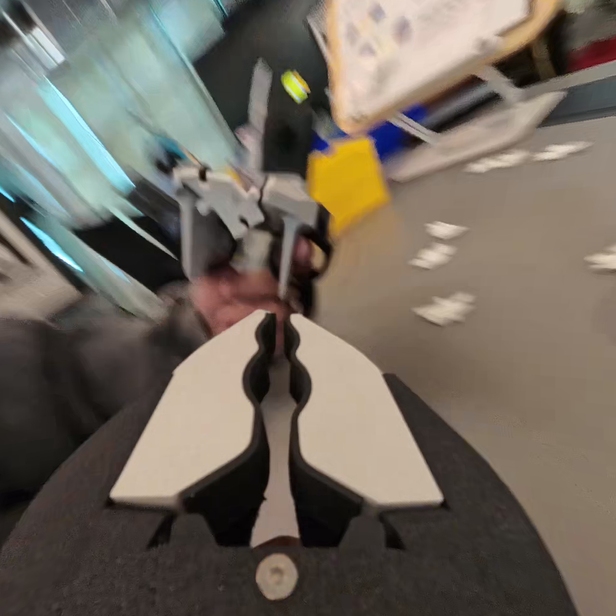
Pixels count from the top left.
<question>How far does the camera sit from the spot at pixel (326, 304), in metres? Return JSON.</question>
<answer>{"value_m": 0.422}</answer>
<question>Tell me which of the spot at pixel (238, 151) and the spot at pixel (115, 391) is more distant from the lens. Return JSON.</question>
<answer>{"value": "spot at pixel (238, 151)"}</answer>
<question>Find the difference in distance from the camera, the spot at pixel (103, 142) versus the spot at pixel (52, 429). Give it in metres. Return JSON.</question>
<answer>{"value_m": 4.304}</answer>
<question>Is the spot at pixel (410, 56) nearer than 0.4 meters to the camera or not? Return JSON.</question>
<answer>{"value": false}</answer>
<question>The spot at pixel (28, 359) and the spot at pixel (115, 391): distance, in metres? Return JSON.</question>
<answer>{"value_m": 0.090}</answer>
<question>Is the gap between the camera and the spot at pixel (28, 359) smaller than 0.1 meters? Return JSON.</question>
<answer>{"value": false}</answer>
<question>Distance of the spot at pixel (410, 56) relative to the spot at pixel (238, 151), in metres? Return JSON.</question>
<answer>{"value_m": 4.890}</answer>
